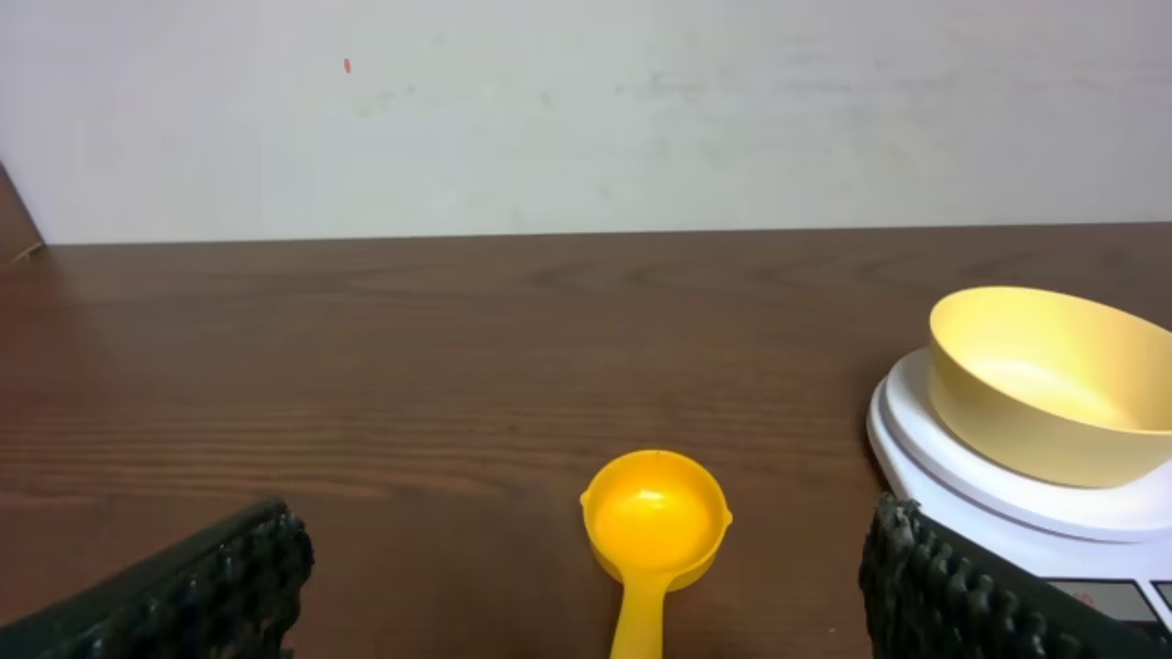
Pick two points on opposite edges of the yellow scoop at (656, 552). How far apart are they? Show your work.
Actual size ≈ 5.4 cm
Opposite edges: (602, 563), (720, 540)
Apparent size = √((720 − 602)² + (563 − 540)²) = 120 px
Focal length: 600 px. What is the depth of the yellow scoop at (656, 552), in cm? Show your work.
Depth = focal length × actual size ÷ apparent size = 600 × 5.4 ÷ 120 = 27.0 cm
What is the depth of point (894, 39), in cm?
52.4
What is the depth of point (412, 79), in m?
0.527
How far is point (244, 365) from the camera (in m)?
0.423
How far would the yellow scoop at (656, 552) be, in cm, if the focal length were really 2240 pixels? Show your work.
Depth = focal length × actual size ÷ apparent size = 2240 × 5.4 ÷ 120 = 100.8 cm
